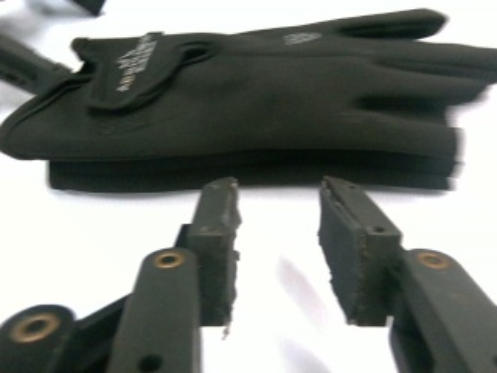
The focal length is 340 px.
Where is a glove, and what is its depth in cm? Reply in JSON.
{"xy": [289, 104], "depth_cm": 14.2}
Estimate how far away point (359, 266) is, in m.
0.072
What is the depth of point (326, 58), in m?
0.152
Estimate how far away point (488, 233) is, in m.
0.133
